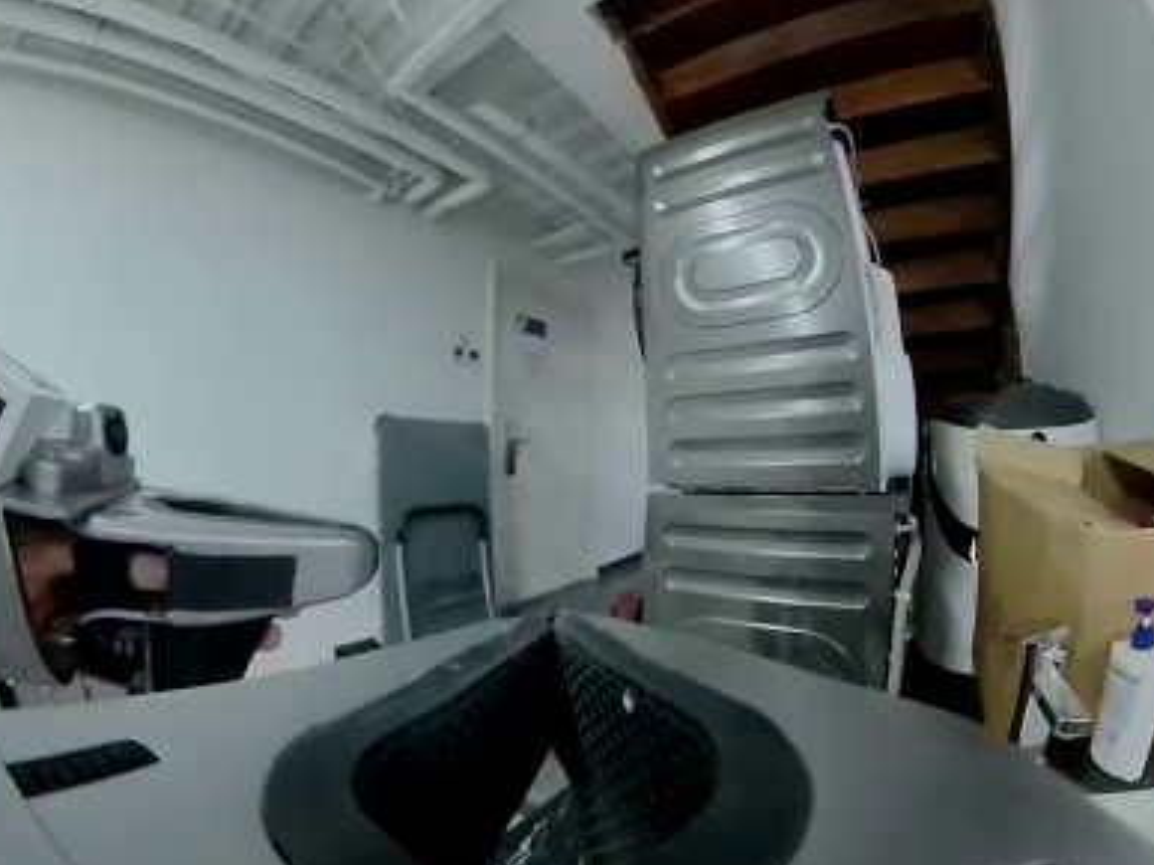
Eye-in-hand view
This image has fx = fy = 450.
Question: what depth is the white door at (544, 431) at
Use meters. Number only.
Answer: 2.880

